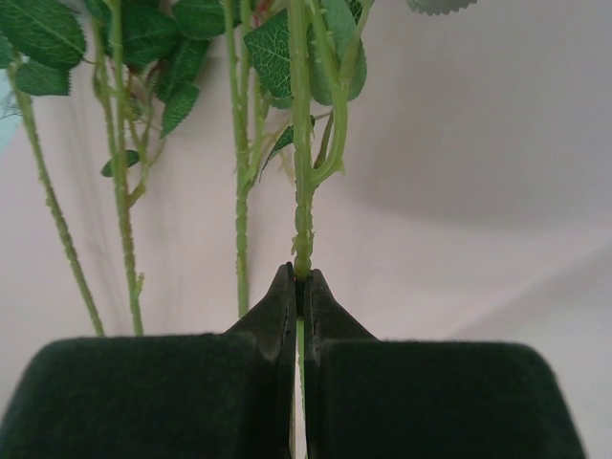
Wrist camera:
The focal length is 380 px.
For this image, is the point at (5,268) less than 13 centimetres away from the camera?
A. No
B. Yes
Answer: A
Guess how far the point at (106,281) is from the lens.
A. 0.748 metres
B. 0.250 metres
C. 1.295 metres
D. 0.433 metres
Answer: B
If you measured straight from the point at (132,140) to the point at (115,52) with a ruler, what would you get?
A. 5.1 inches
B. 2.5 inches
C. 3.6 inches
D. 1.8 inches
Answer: D
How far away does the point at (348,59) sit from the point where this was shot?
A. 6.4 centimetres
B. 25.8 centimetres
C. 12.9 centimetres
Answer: C
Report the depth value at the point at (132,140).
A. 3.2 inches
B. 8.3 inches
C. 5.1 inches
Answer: B
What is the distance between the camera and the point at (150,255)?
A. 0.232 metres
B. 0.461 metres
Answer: A
